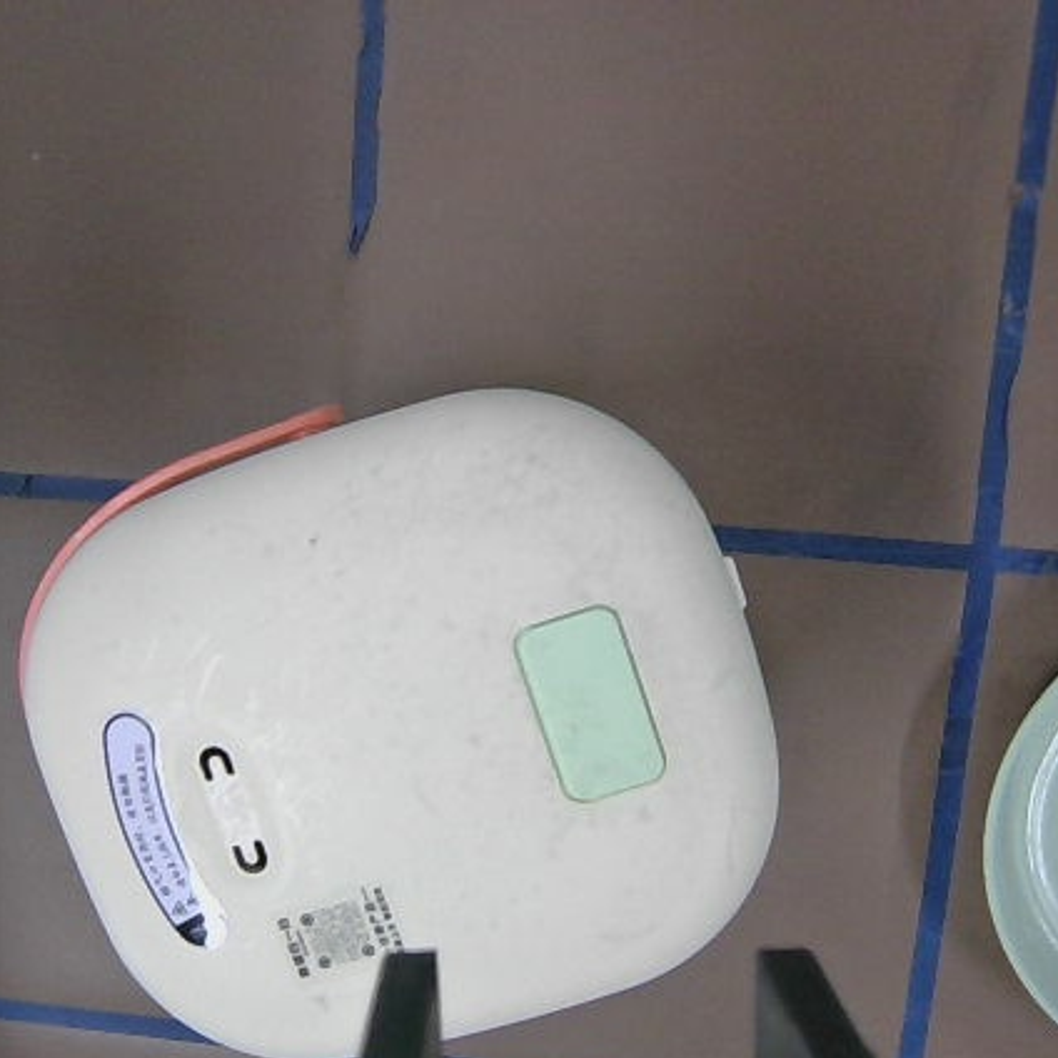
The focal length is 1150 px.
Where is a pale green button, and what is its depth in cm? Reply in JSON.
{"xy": [580, 667], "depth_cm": 27.2}
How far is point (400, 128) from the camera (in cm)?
43.8
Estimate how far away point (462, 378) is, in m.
0.450
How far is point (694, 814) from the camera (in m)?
0.277
